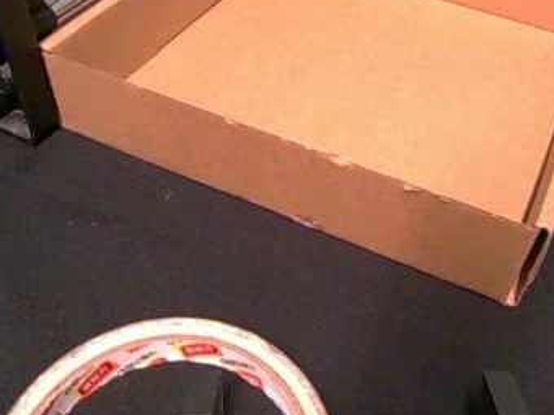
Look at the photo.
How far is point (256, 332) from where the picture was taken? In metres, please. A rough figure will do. about 0.21 metres
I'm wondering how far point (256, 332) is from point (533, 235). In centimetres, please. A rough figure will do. about 9 centimetres
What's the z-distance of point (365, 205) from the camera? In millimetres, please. about 220 millimetres
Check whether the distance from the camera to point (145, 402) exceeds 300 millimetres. no
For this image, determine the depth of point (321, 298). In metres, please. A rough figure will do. about 0.22 metres
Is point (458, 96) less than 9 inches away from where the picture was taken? no
